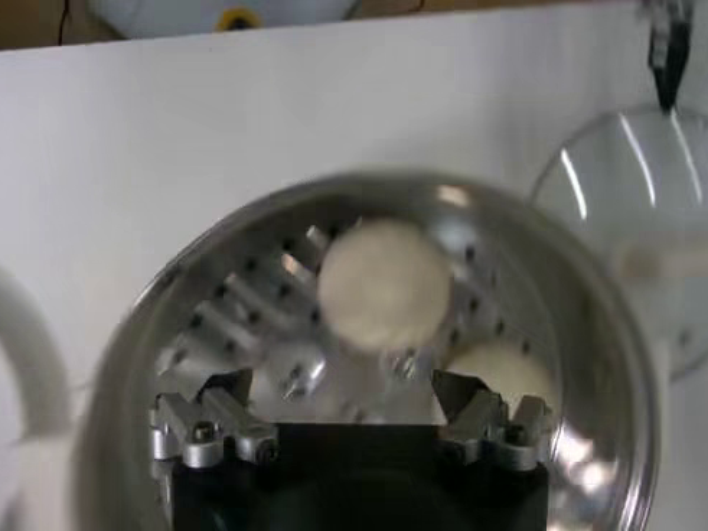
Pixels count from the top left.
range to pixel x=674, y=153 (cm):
50.8
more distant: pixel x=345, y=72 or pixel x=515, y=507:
pixel x=345, y=72
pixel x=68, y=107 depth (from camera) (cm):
37.5
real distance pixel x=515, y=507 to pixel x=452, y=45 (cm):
41.5
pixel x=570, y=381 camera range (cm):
29.7
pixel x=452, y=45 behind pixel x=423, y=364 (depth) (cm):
14.8
